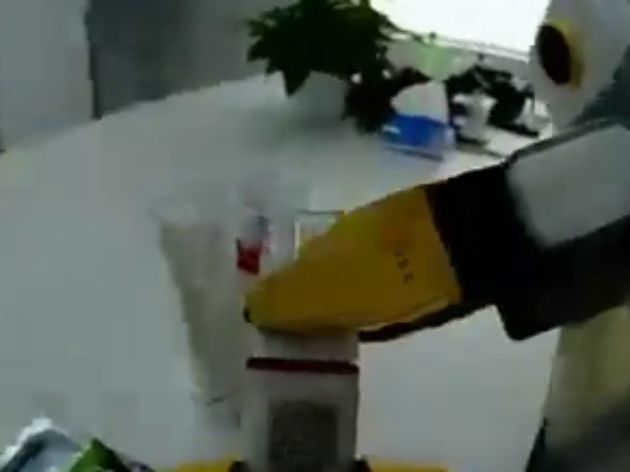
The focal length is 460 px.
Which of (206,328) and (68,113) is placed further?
(68,113)

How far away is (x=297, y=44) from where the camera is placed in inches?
37.01

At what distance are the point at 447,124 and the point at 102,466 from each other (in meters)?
0.807

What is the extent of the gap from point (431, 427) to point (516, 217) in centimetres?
29.0

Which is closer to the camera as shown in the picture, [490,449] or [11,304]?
[490,449]

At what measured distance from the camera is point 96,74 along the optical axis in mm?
3161

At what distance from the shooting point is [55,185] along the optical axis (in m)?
0.742

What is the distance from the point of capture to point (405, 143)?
2.873ft

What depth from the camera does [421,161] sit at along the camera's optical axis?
865 millimetres

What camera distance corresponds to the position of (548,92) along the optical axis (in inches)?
6.25

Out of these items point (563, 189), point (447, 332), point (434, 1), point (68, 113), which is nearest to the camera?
point (563, 189)

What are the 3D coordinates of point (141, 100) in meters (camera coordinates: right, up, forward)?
(-1.256, 1.014, 3.106)

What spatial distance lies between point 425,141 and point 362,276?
32.01 inches

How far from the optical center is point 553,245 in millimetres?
85

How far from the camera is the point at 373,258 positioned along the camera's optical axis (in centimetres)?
9.7

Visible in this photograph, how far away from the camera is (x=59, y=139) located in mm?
999

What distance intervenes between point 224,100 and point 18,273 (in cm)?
91.7

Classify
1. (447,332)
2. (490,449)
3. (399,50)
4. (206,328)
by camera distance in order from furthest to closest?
(399,50) > (447,332) > (490,449) > (206,328)

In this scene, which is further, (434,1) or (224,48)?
(224,48)

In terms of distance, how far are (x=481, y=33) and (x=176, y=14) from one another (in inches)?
74.89

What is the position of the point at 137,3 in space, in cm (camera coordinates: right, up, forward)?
(-120.9, 165.8, 274.7)

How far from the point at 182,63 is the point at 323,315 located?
3105 mm

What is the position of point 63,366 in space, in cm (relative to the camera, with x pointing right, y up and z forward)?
(-23.2, -11.9, 36.6)
